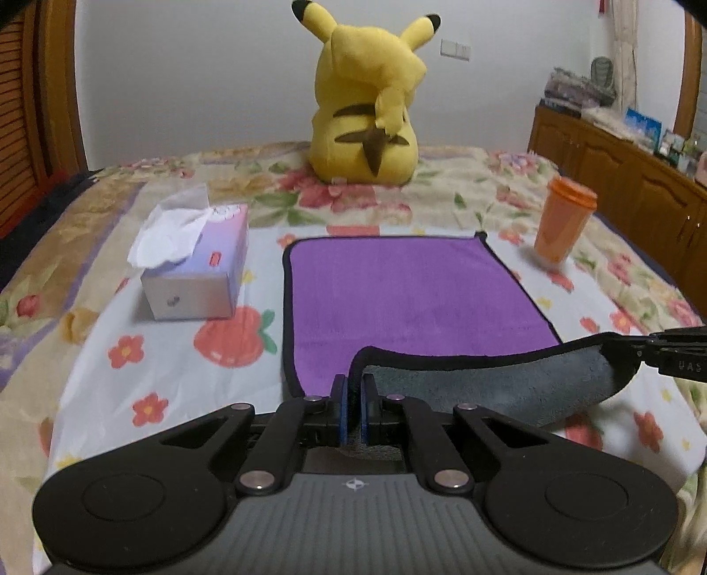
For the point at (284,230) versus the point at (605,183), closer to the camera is the point at (284,230).
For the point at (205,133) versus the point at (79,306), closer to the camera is the point at (79,306).
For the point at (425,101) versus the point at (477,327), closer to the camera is the point at (477,327).
